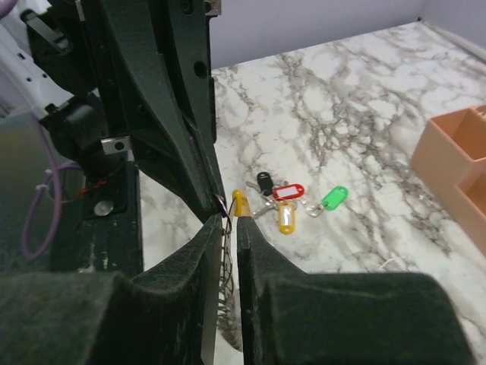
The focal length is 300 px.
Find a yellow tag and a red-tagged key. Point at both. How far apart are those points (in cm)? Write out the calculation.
Yellow tag: at (285, 207), depth ≈ 42.6 cm
Red-tagged key: at (294, 190), depth ≈ 44.6 cm
Gap across the image ≈ 2.8 cm
Depth gap = 44.6 - 42.6 = 2.0 cm
Total distance = √(gap across the image² + depth gap²) = √(2.8² + 2.0²) = 3.4 cm
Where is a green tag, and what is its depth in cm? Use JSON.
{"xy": [338, 194], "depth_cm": 43.4}
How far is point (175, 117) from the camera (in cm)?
15.5
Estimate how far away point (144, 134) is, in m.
0.18
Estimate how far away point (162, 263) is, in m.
0.09
